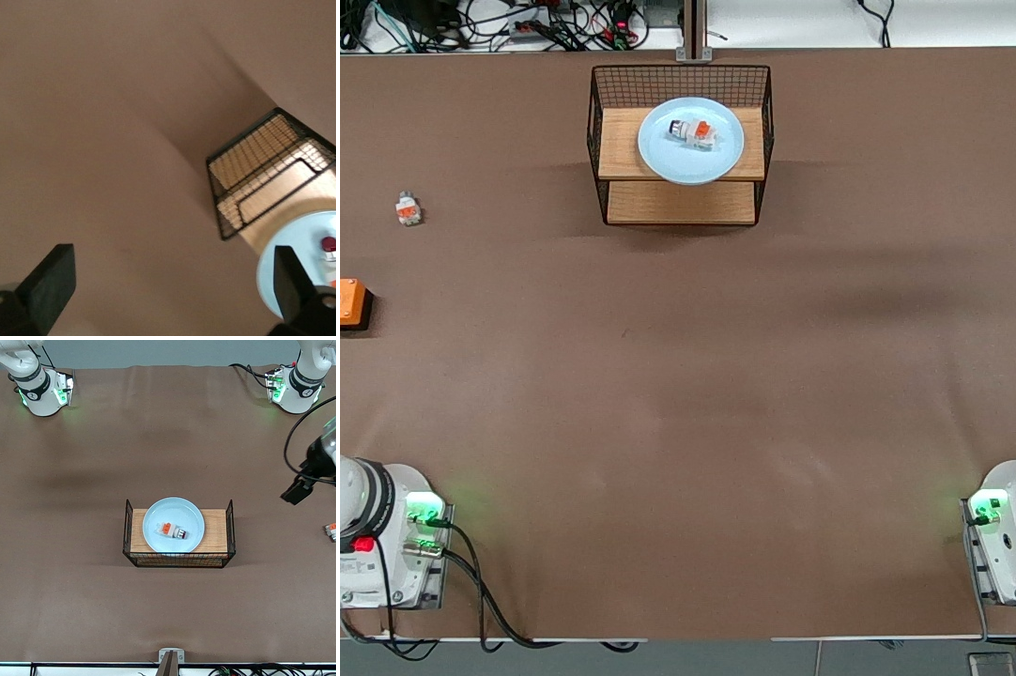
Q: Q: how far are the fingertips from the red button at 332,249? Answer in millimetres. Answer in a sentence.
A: Distance from the claw tips to the red button at 332,249 is estimated at 357 millimeters.
